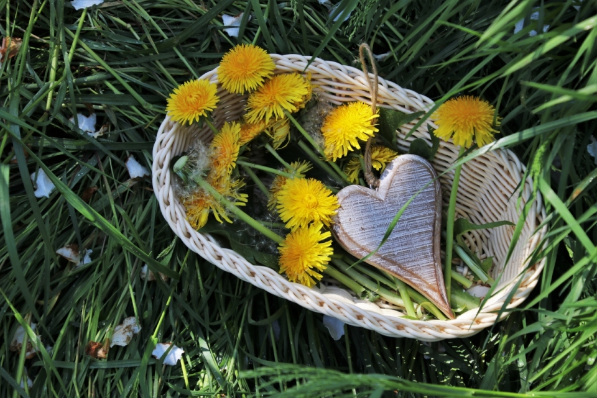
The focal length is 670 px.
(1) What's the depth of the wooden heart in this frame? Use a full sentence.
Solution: Relative to the camera, the wooden heart sits at a depth of 446 millimetres.
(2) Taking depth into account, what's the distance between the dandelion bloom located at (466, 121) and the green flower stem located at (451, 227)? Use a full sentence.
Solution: Taking depth into account, the dandelion bloom located at (466, 121) and the green flower stem located at (451, 227) are 76 millimetres apart.
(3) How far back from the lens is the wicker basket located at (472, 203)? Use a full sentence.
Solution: The camera sees the wicker basket located at (472, 203) at a depth of 476 millimetres.
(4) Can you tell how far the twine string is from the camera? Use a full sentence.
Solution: The twine string lies at roughly 441 millimetres from the camera.
